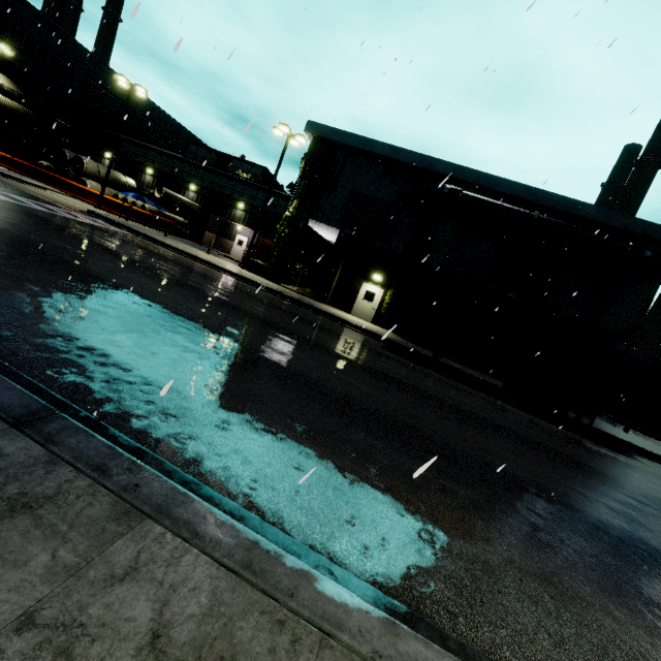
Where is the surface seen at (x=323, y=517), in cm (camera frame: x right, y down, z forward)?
(-6, 176, 311)

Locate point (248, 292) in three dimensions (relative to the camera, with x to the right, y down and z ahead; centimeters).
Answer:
(-386, -177, 1553)

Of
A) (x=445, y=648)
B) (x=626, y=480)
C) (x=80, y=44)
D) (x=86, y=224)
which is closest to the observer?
(x=445, y=648)

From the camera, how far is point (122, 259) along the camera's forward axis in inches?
446

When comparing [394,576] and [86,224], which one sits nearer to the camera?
[394,576]

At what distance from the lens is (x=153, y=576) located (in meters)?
1.78

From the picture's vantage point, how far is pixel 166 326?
21.4ft

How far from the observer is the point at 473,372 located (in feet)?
58.5

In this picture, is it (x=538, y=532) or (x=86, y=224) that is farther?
(x=86, y=224)

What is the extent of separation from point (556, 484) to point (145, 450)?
7335 millimetres

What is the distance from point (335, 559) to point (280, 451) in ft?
4.63

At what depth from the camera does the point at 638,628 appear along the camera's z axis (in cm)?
334

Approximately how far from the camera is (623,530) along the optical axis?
18.5 feet

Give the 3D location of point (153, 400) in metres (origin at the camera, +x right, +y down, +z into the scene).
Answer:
(-2.08, 0.82, 3.88)

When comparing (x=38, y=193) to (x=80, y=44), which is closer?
(x=38, y=193)

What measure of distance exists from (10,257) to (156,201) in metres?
34.8

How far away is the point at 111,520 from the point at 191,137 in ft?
214

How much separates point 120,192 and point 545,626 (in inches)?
1640

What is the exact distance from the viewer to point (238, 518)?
8.59 ft

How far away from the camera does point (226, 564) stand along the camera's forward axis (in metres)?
1.99

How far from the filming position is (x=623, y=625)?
3297 millimetres

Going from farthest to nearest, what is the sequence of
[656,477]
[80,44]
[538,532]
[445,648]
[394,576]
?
[80,44], [656,477], [538,532], [394,576], [445,648]

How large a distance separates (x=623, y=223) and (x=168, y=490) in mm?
23432
